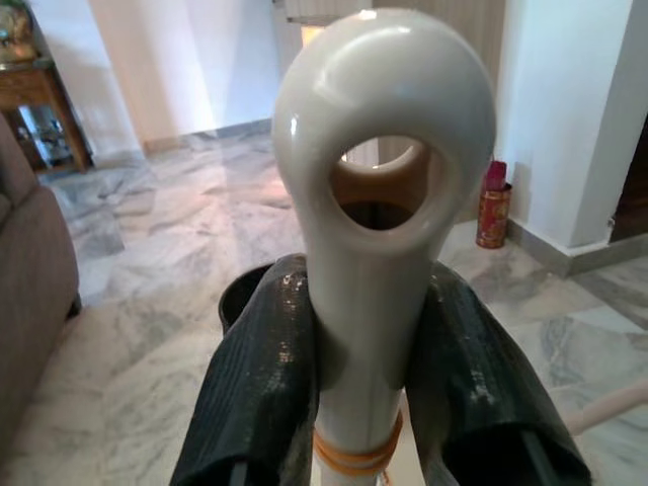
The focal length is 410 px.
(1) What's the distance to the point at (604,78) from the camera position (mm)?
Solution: 1020 mm
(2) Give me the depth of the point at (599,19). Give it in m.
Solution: 1.000 m
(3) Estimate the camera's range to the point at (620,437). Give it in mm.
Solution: 884 mm
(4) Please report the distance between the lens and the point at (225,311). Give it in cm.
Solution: 94.5 cm
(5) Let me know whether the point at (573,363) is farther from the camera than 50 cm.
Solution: yes
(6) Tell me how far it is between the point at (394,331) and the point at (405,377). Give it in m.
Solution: 0.020 m
